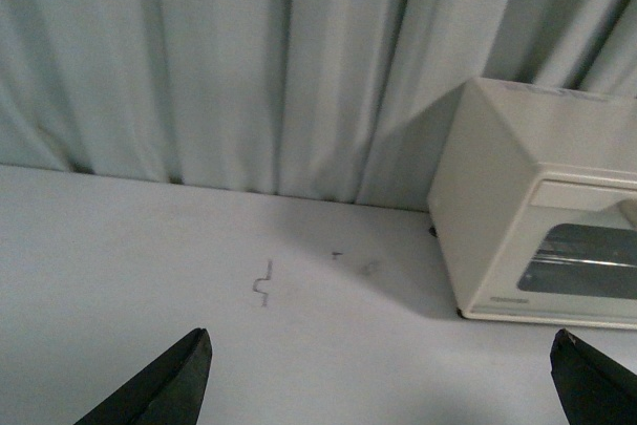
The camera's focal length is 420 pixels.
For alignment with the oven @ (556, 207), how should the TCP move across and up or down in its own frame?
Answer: Right 16.9 centimetres and down 7.2 centimetres
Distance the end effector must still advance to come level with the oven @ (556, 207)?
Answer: Approx. 22.6 centimetres
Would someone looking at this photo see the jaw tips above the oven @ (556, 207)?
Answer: No
